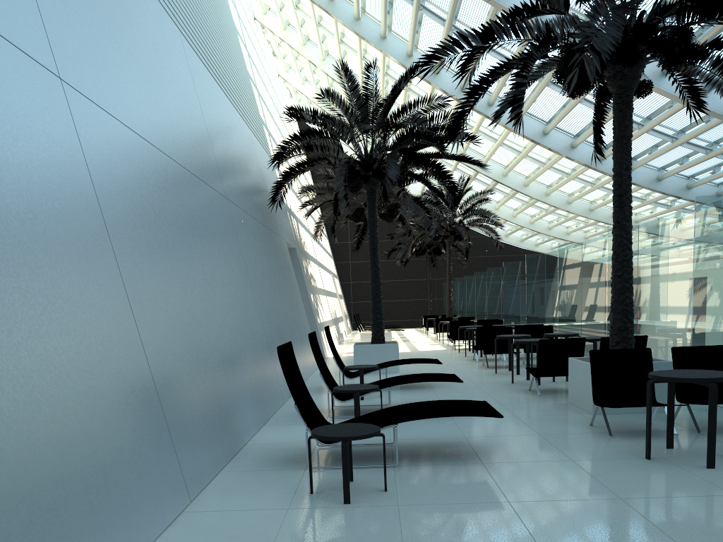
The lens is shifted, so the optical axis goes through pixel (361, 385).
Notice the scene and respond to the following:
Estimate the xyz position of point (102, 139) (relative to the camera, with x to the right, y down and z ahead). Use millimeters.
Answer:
(-2093, -1986, 4965)

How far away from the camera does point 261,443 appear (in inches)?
272

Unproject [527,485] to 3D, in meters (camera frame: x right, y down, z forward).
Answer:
(1.33, 0.81, 4.95)

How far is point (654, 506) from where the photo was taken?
14.3 ft

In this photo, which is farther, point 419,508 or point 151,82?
point 151,82

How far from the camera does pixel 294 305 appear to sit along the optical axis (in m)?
14.1

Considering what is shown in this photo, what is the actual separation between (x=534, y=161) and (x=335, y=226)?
305 inches

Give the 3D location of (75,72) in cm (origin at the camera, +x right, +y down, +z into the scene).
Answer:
(-222, -244, 478)

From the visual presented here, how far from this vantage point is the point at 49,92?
13.9 ft

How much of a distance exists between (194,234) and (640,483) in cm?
527

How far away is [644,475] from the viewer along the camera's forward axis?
511cm

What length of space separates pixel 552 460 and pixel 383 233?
33.7 m

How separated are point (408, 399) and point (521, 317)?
10.2 m

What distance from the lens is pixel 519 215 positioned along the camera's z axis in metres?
31.1

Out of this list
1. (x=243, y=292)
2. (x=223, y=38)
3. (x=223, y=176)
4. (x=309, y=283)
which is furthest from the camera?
(x=309, y=283)

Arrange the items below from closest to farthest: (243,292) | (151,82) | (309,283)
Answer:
(151,82)
(243,292)
(309,283)

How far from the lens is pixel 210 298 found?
699 centimetres

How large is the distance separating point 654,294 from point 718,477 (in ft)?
18.2

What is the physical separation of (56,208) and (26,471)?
1844 millimetres

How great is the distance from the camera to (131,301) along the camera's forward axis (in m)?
4.71

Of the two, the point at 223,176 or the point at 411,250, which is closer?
the point at 223,176

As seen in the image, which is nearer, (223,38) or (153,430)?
(153,430)

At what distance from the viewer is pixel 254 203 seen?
39.6ft
